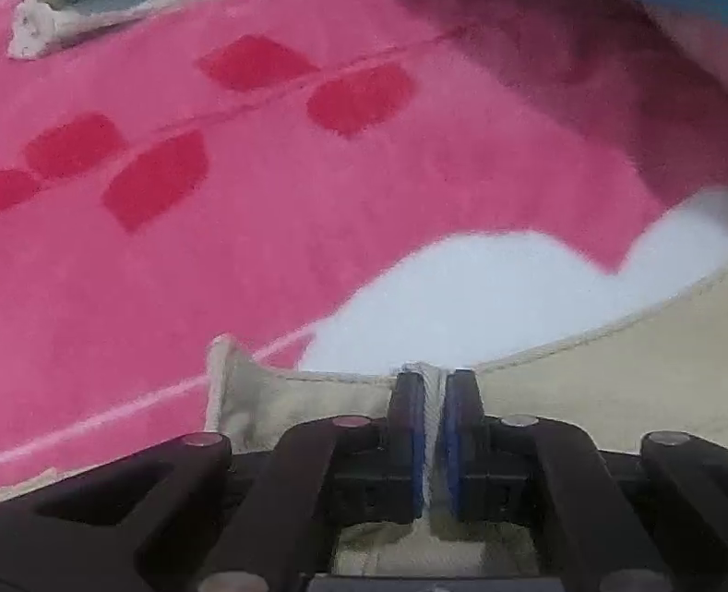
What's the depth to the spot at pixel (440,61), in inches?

Around 10.5 in

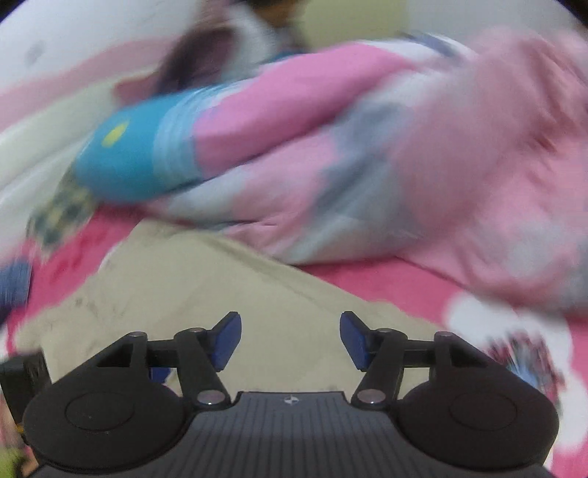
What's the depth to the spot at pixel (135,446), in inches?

Around 1.4 in

